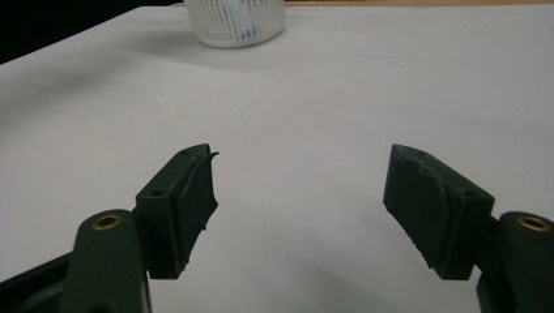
The distance of the spot at (382, 131) from the basket near (235, 22) is about 22.1 cm.
From the camera's viewpoint, the farther of the basket near (235, 22) and the spot at (336, 125) is the basket near (235, 22).
The camera is separated from the spot at (363, 172) by 17.6 cm.
As for the spot at (22, 48) and the spot at (188, 132), the farther away is the spot at (22, 48).
The distance between the lens and the spot at (535, 136) is 17.6 cm.
Measured in 3D, the distance from the spot at (336, 125) to the spot at (535, 136) is 12.3 cm.
